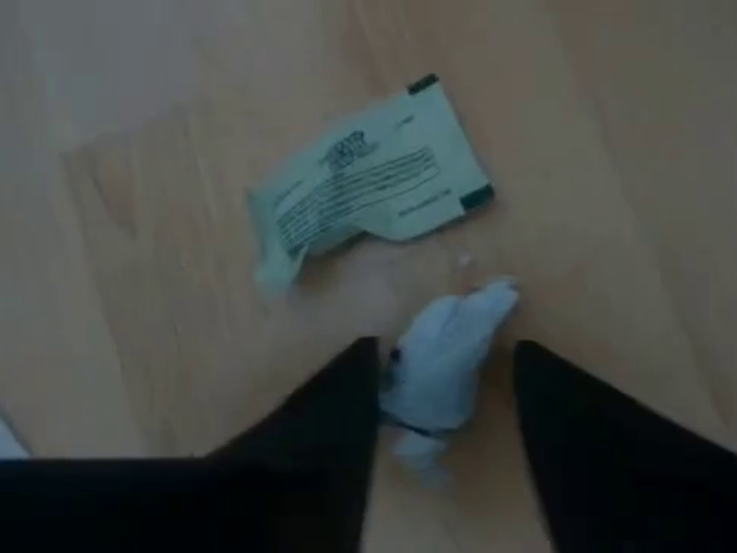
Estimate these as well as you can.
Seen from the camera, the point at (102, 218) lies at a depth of 134 millimetres.
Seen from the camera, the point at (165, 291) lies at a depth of 129 millimetres.
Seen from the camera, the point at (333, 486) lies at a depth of 67 millimetres.
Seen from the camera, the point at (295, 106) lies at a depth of 126 millimetres.
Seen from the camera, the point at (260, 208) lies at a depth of 122 millimetres.
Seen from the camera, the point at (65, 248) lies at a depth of 135 millimetres.
